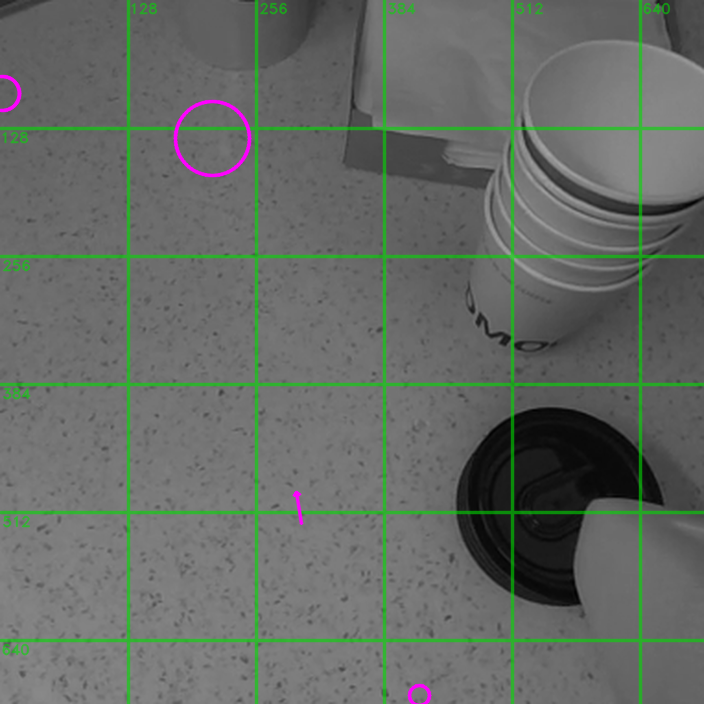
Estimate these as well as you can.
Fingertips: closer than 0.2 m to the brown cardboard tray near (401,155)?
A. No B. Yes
A
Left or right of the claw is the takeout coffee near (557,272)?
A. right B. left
A
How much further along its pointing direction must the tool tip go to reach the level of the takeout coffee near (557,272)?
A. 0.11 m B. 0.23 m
B
